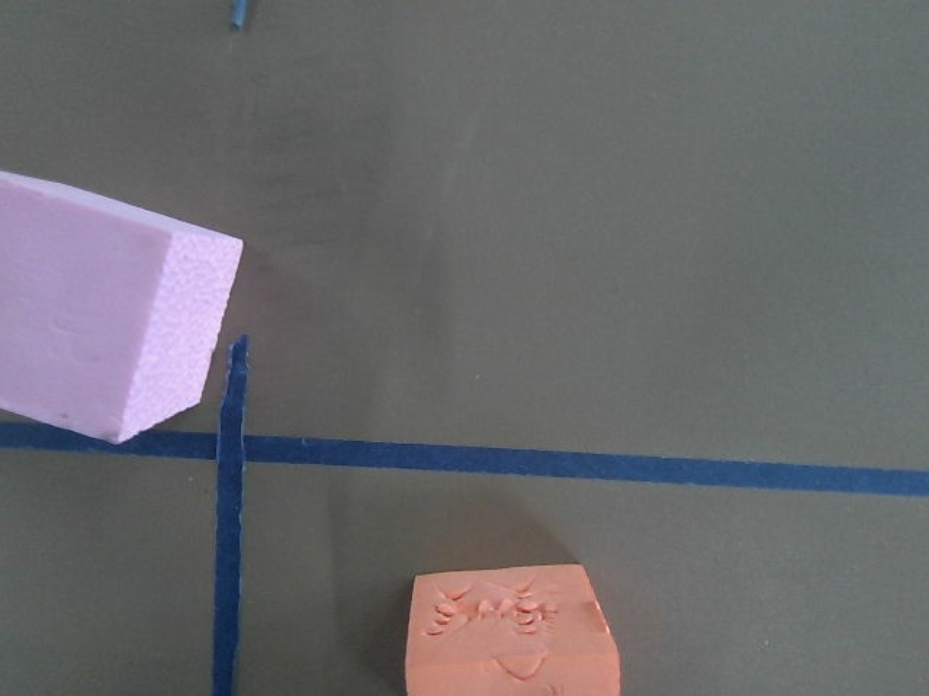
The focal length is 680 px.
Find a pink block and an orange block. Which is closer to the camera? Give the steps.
Pink block: at (109, 328), depth ≈ 17.7 cm
Orange block: at (511, 634), depth ≈ 20.4 cm
Depths: 17.7 < 20.4
Answer: pink block
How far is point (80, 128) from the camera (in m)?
0.23
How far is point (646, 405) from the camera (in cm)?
24.4
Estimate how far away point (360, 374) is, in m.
0.24
